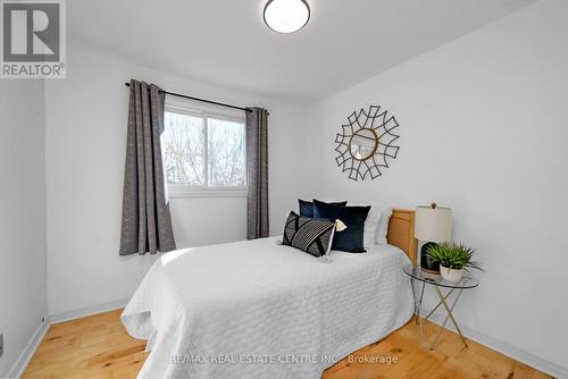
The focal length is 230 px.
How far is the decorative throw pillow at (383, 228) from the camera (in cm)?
231.6
